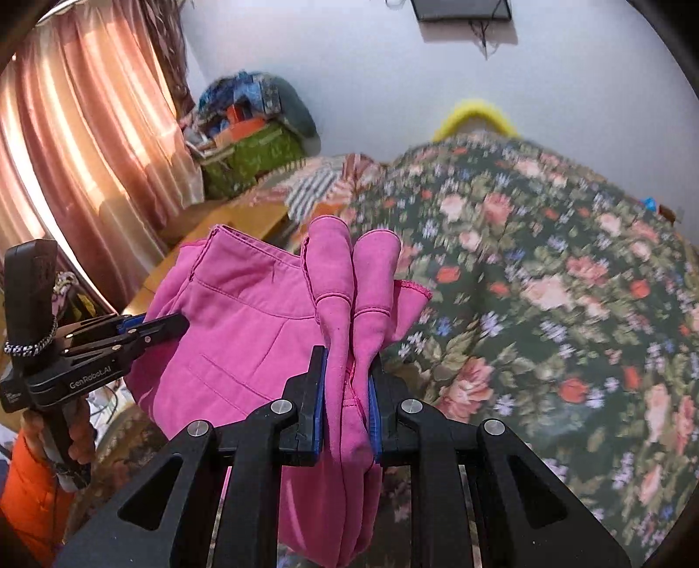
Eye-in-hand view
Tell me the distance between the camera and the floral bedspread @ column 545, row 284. Approximately 222 millimeters
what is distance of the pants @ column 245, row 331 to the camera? Approximately 171 millimeters
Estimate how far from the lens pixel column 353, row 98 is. Approximately 1115 millimeters
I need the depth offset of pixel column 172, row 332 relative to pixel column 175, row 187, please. Approximately -1098 millimeters
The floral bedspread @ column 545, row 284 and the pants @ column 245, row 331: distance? Approximately 282 millimeters
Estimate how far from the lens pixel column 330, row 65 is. Approximately 1007 millimeters
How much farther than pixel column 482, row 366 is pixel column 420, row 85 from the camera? Approximately 748 millimeters
